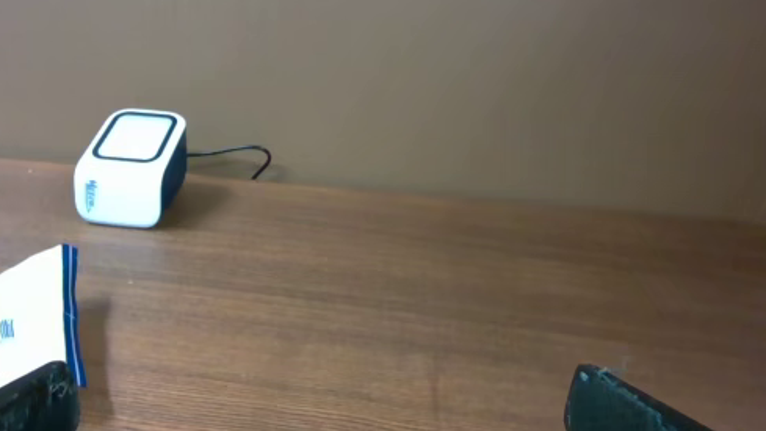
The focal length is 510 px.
Query: To put the printed barcode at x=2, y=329 dead centre, is aiming the camera a bit more to the left the correct fix?
Result: yes
Query: Moving your eyes upward from the bottom of the picture, which do you hit first: the printed barcode or the white barcode scanner?
Result: the printed barcode
Query: Want the printed barcode closer to the image centre? Push it from which side, left or right?
Result: left
